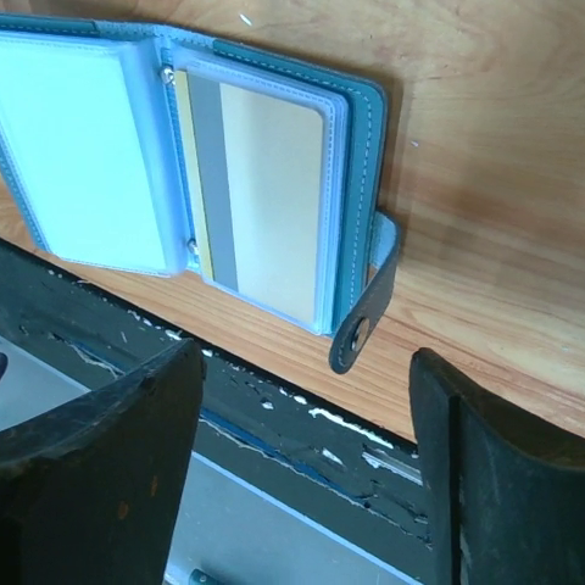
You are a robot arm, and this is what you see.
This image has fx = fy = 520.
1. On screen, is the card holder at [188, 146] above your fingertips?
yes
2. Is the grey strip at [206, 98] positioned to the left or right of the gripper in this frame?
left
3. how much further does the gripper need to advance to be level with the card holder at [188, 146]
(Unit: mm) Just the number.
67
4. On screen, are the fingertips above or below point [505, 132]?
below
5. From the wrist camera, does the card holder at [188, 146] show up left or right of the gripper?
left
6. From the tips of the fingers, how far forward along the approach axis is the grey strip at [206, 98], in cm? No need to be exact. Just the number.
7
